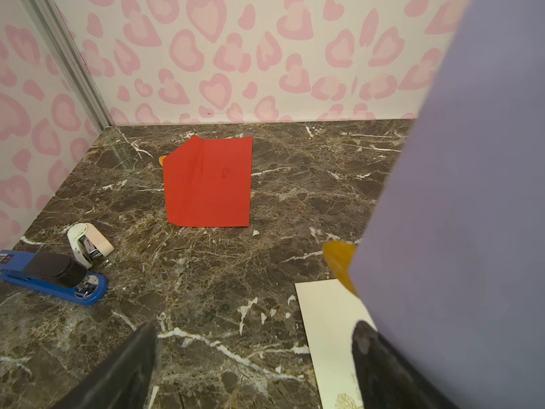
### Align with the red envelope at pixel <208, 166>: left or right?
left

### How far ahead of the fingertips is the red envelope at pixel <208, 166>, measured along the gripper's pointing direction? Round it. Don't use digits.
thirty-five centimetres

